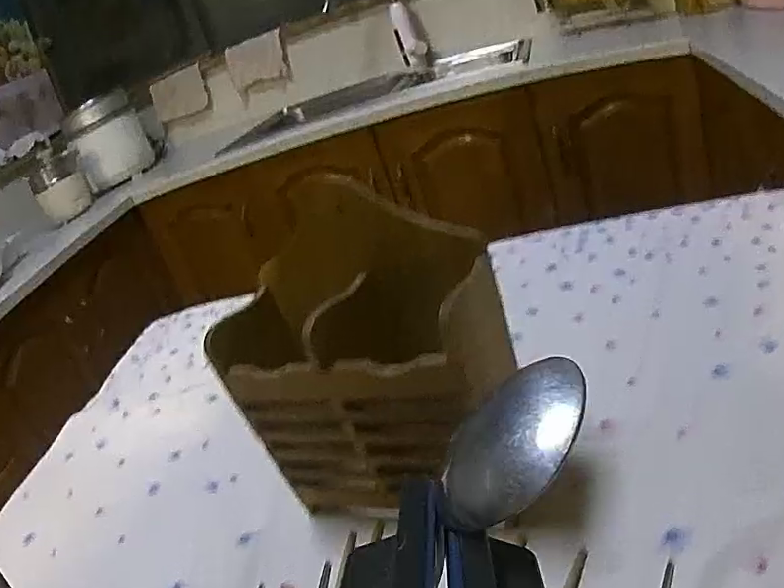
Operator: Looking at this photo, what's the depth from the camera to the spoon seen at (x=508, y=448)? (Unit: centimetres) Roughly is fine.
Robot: Looks like 11 centimetres.
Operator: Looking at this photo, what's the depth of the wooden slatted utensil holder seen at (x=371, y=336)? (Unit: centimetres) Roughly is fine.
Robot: Looks like 31 centimetres.
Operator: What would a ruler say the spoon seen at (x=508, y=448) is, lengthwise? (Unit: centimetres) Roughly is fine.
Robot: 4 centimetres or so.
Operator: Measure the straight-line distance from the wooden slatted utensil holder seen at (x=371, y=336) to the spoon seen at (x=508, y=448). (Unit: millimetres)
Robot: Close to 214 millimetres.
